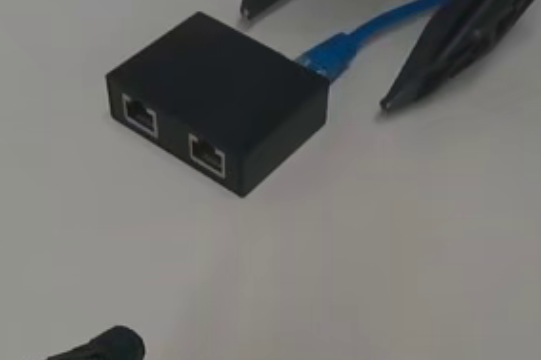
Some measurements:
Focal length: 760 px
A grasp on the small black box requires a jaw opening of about 6 cm.
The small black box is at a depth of 23 cm.
